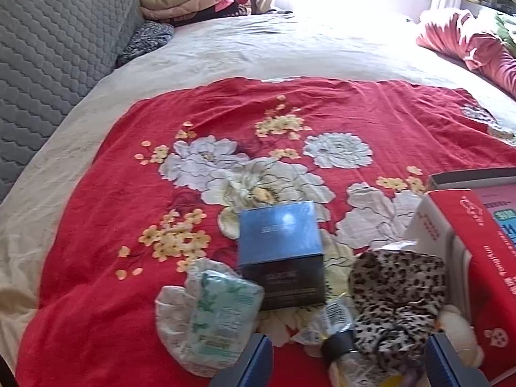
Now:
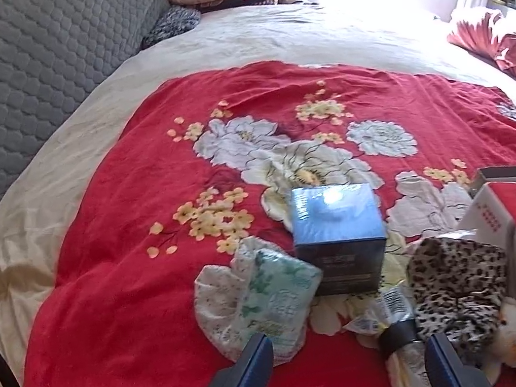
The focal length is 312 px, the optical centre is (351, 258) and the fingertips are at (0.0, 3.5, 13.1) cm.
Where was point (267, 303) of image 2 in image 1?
[214, 320]
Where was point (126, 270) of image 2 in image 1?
[98, 292]
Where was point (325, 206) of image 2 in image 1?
[267, 225]
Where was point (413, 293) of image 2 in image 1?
[354, 305]
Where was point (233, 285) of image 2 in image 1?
[187, 303]
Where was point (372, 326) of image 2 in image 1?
[314, 337]
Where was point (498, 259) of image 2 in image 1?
[435, 268]
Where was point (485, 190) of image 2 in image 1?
[426, 199]
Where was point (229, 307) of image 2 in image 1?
[185, 323]
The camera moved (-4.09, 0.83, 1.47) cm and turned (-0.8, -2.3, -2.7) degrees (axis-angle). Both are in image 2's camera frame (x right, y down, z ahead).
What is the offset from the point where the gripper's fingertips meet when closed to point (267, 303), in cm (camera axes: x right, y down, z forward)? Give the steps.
In image 1: (214, 320)
Lens distortion: too large to triangulate
Depth by eye: about 21.3 cm
Right of the camera: about -5.9 cm
Down from the camera: about 3.2 cm
From the fingertips = (right, down, depth) - fingertips = (-5.9, 3.2, 21.3) - (0.0, 3.5, 13.1) = (-5.9, -0.3, 8.2) cm
Between the fingers? no
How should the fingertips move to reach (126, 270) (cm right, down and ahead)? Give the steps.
In image 1: (98, 292)
Lens distortion: too large to triangulate
Depth by eye: about 24.9 cm
Right of the camera: about -22.1 cm
Down from the camera: about 1.1 cm
From the fingertips = (right, down, depth) - fingertips = (-22.1, 1.1, 24.9) - (0.0, 3.5, 13.1) = (-22.1, -2.4, 11.8) cm
Between the fingers? no
